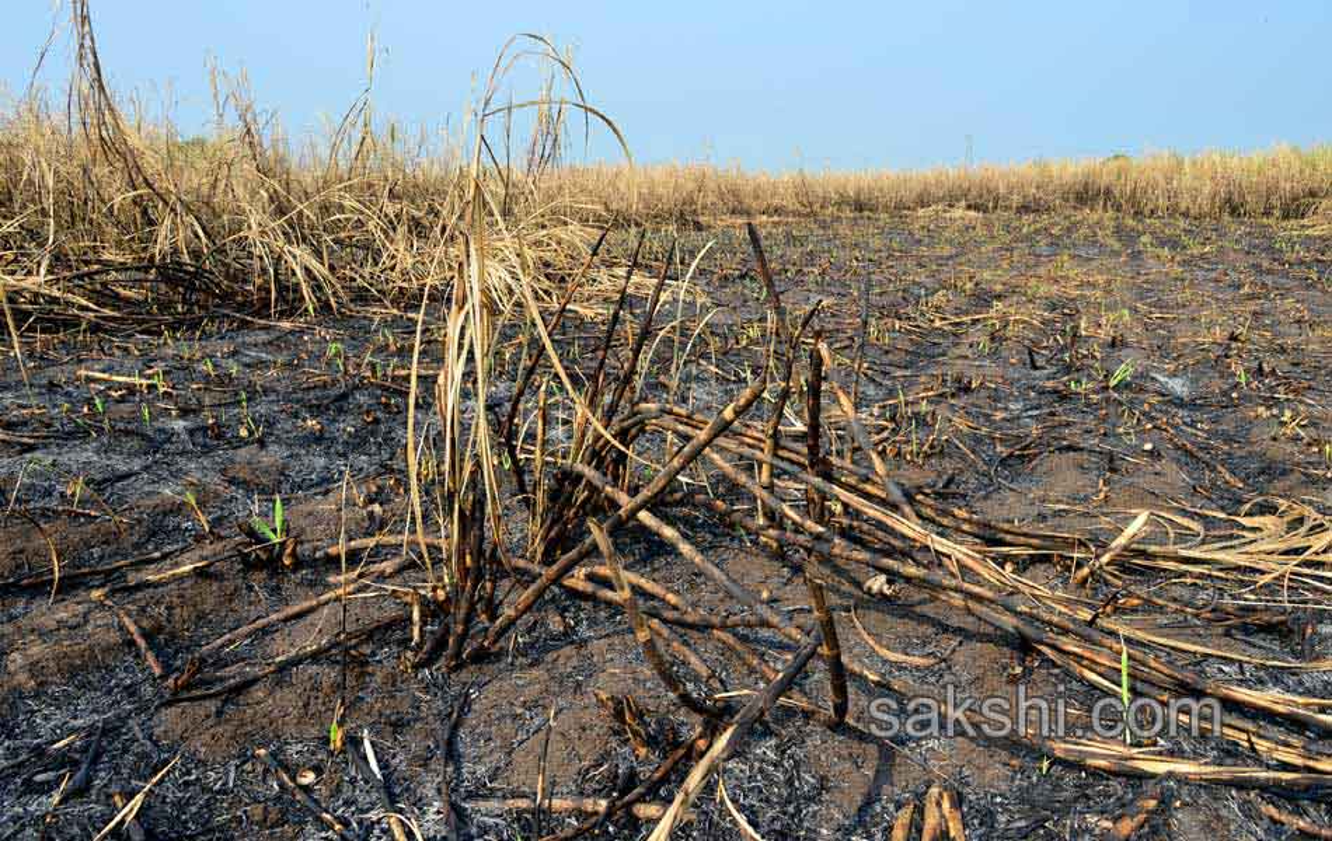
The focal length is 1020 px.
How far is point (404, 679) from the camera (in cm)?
239.5
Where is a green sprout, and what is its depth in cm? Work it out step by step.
Position in the image: (1125, 686)
Endpoints: (1122, 635), (1127, 743)
Apparent size = sqrt((1127 - 1122)^2 + (743 - 635)^2) = 108 px
Actual size ≈ 21.7 cm
Depth = focal length * actual size / apparent size = 1020 * 21.7 / 108 = 204.9 cm
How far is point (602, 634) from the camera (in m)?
2.584
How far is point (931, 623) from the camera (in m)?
2.644
